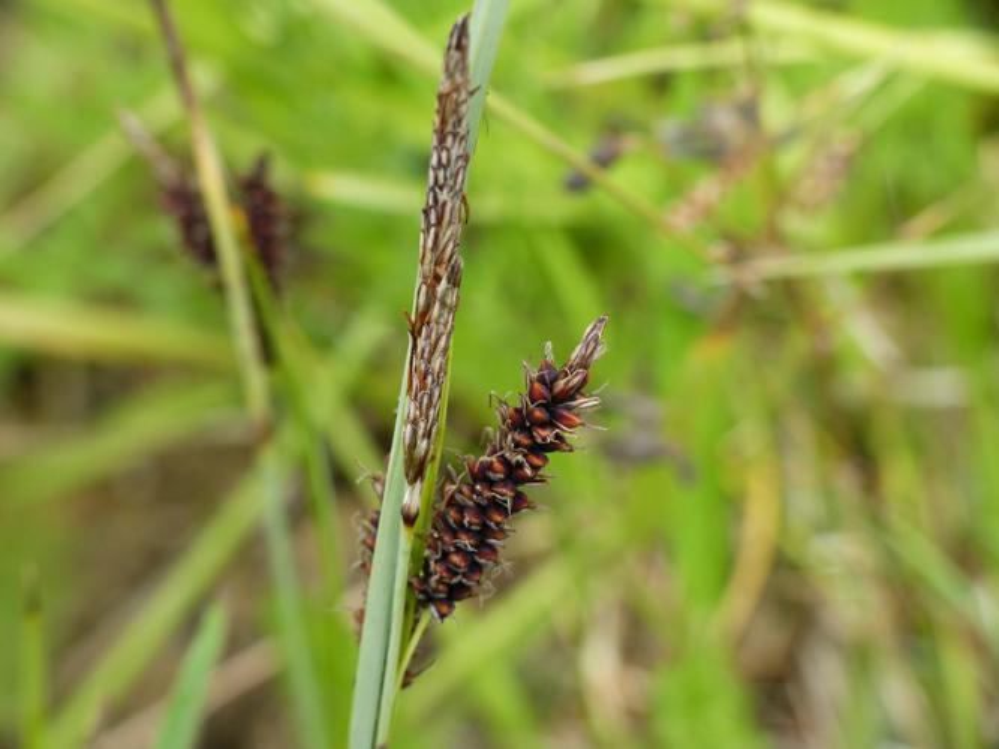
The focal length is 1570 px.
1. How far does the dark brown seed head @ <503, 477> lie from the point of view of this shot? Give it in centimeters. Reply in plain English.
Estimated at 11.6 centimetres.
2. How far does the spot at pixel <405, 501> lie from the point of view of this shot? Give it in centimeters. Reply in plain English.
Estimated at 12.0 centimetres.
3. How far does the spot at pixel <448, 288> lie from the point of view of this shot? Give it in centimeters. Reply in plain English.
Estimated at 11.2 centimetres.
4. How far does the spot at pixel <394, 577> lie from the point of view of this shot? Give it in centimeters. Reply in plain English.
Estimated at 12.3 centimetres.
5. How far does the spot at pixel <450, 540> lie from the point of view of this shot? Give it in centimeters. Reply in plain English.
Estimated at 12.0 centimetres.
